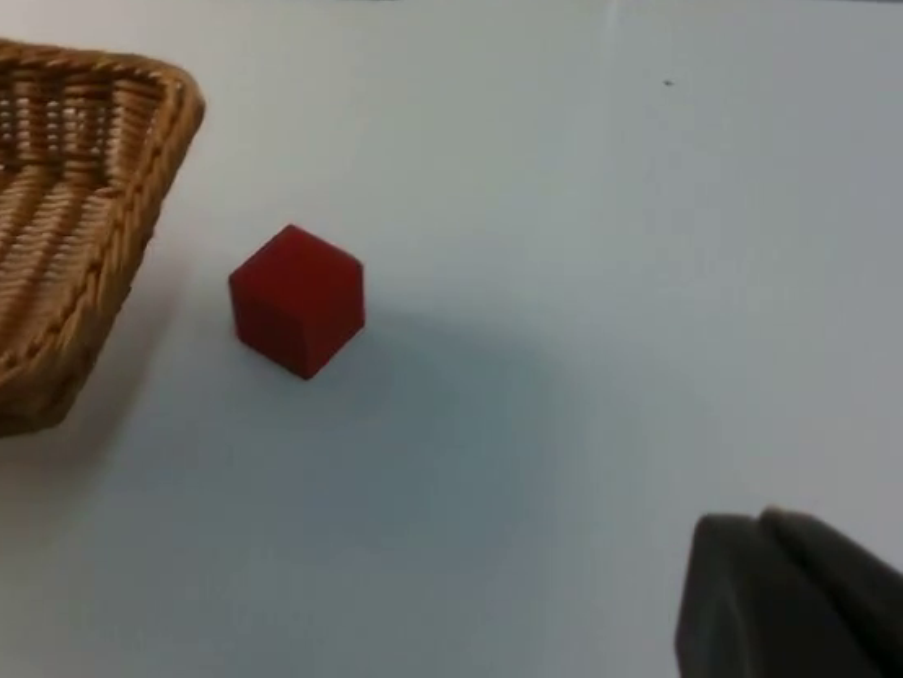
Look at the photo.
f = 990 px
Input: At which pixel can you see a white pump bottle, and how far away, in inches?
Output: not in frame
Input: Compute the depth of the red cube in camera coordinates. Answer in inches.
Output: approx. 19.2 inches
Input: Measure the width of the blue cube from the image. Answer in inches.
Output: not in frame
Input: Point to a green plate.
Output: not in the image
